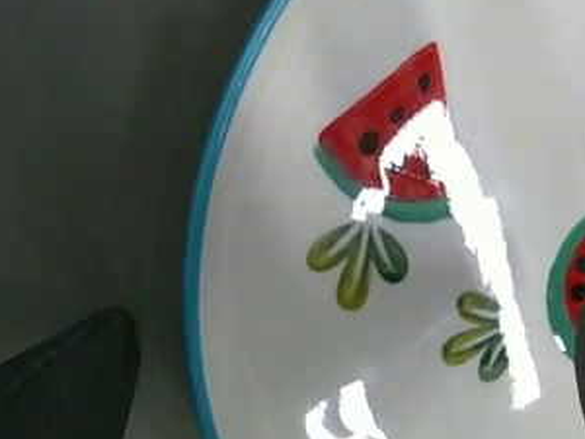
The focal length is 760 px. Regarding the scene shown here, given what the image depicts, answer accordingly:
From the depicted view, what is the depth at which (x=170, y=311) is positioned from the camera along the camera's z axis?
156 millimetres

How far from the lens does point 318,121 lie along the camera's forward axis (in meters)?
0.147

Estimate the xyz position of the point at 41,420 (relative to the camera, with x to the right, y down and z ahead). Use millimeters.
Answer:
(-35, 28, 109)

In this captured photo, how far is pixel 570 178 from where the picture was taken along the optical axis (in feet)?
0.551

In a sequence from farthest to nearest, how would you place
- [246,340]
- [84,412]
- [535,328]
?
[535,328] > [246,340] > [84,412]

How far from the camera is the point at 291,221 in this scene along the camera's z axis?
148mm

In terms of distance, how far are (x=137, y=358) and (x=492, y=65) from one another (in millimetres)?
94

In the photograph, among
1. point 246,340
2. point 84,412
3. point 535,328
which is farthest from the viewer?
point 535,328

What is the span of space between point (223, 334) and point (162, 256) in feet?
0.069

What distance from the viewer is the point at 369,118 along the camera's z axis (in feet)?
0.495

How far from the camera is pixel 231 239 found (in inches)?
5.64

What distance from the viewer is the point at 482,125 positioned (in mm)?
159

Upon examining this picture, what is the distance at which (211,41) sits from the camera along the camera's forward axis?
15.0cm

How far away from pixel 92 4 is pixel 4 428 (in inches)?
3.15

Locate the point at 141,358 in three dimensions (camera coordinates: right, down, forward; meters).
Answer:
(-0.030, 0.028, 0.156)

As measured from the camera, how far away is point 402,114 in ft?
0.503

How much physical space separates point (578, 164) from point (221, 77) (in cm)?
8.1

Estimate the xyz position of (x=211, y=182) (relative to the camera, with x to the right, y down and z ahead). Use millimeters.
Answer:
(-15, -7, 141)

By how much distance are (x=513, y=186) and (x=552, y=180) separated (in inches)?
0.40

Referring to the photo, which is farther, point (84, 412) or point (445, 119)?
point (445, 119)

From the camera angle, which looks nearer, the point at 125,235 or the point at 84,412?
the point at 84,412

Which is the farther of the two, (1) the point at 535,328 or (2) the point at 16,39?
(1) the point at 535,328
